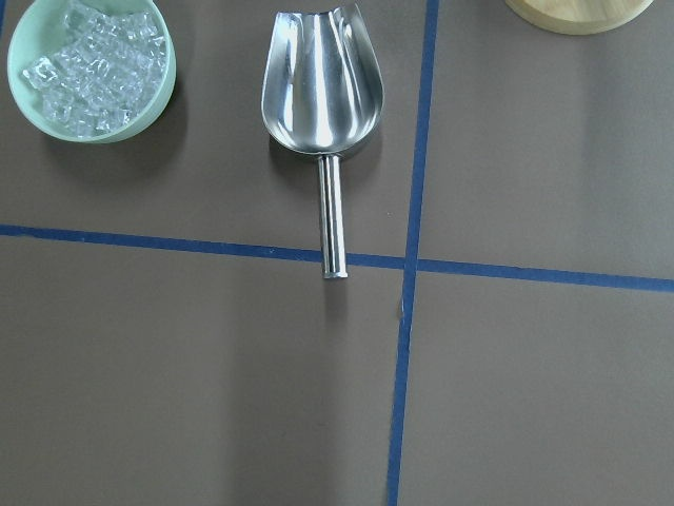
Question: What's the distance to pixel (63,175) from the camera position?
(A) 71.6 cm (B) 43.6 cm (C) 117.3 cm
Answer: B

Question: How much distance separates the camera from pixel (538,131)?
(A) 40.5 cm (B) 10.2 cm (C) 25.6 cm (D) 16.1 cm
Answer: A

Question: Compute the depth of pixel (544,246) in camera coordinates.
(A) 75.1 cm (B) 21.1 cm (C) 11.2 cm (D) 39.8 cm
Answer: D

